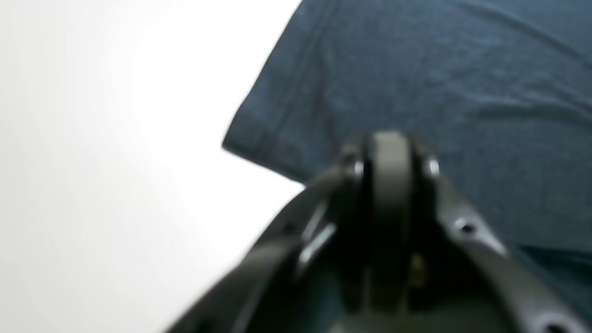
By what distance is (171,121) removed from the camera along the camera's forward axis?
22.5cm

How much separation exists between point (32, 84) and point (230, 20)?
10.7cm

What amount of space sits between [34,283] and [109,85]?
9.9cm

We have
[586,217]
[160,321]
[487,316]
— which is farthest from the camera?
[586,217]

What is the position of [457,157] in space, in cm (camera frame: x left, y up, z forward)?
(-9.7, 0.6, 24.6)

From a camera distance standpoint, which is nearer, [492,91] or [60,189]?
[60,189]

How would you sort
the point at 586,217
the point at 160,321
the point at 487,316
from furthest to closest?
the point at 586,217
the point at 160,321
the point at 487,316

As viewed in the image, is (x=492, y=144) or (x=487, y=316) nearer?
(x=487, y=316)

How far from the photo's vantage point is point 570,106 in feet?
0.956

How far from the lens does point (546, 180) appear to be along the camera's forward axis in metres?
0.249

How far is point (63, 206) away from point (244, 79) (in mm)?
107

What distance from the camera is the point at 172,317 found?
173 mm

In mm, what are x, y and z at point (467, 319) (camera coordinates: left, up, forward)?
(-31, -28, 72)

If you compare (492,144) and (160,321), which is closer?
(160,321)

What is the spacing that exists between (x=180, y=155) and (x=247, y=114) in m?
0.041

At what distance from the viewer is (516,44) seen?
12.53 inches

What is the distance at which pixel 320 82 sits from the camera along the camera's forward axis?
0.259 metres

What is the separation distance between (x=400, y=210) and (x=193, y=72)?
0.576ft

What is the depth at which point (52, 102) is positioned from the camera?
0.721 feet

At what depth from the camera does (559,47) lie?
1.075 feet

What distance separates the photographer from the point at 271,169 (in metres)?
0.218

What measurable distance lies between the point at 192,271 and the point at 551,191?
21.1 centimetres

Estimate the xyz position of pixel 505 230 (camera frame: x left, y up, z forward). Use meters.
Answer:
(-0.117, -0.036, 0.222)
